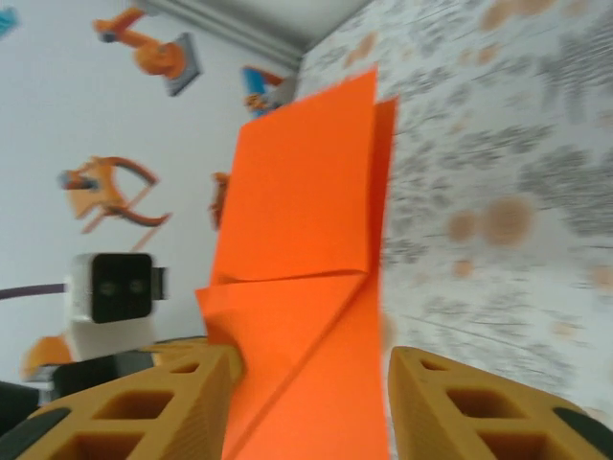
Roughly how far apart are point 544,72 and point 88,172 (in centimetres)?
66.6

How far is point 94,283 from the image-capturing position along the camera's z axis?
0.703ft

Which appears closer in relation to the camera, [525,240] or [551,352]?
[551,352]

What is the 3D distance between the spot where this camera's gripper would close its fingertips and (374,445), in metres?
0.08

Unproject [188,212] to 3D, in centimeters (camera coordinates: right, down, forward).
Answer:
(-23.0, -3.3, 72.8)

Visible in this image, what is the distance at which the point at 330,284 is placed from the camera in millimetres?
155

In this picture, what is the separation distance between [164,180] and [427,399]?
0.71m

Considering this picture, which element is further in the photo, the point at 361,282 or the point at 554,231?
the point at 554,231

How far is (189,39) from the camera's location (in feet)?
2.36

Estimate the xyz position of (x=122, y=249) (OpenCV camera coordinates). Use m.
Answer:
(-0.333, 0.036, 0.675)

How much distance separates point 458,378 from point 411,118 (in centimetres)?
39.0

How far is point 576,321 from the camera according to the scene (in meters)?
0.24

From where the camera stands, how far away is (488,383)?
0.237ft

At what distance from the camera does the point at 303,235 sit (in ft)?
0.56

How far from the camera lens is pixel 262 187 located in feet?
0.64

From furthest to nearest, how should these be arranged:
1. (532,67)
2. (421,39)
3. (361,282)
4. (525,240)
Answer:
(421,39)
(532,67)
(525,240)
(361,282)

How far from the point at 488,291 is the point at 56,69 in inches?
28.20

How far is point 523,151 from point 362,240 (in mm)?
216

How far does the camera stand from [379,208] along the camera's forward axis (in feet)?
0.52

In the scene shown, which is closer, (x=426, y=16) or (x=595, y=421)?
(x=595, y=421)

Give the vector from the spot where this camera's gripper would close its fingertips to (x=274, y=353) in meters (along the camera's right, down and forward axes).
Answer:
(-0.015, 0.020, 0.072)

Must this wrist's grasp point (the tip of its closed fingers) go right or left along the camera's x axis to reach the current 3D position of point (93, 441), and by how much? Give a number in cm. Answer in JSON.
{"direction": "left", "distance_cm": 3.5}

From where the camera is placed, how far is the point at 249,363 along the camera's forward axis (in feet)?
0.57

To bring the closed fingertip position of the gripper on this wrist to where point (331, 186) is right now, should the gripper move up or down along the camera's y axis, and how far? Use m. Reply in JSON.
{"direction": "up", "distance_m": 0.053}

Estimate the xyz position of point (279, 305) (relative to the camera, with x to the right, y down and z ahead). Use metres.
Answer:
(-0.013, 0.034, 0.168)

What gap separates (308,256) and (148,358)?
92 mm

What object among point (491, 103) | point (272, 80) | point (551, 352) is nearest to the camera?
point (551, 352)
